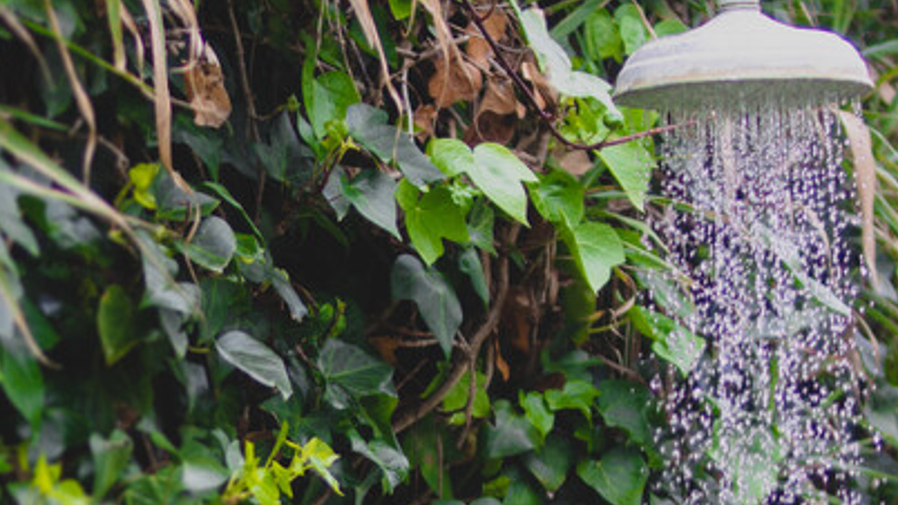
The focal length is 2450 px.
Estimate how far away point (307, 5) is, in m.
1.904
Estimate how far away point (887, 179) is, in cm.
242.1
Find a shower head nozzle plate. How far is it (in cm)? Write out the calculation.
Position in the image: (742, 68)
Endpoints: (619, 72), (863, 61)
Size in the image = sqrt((863 - 619)^2 + (72 - 61)^2) = 244 px
Actual size ≈ 19.7 cm
Distance = focal length * actual size / size in the image = 2450 * 19.7 / 244 = 197.8 cm
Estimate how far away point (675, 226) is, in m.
2.296
